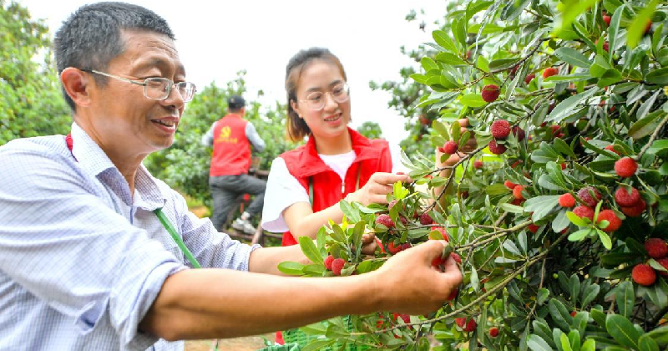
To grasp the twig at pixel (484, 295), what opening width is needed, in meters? That'd be about 0.007 m.
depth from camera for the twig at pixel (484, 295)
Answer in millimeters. Its depth is about 1031 mm.
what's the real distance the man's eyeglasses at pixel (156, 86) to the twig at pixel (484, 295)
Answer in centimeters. About 58.5 cm.
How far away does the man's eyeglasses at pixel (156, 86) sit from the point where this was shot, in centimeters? About 123.0 cm.
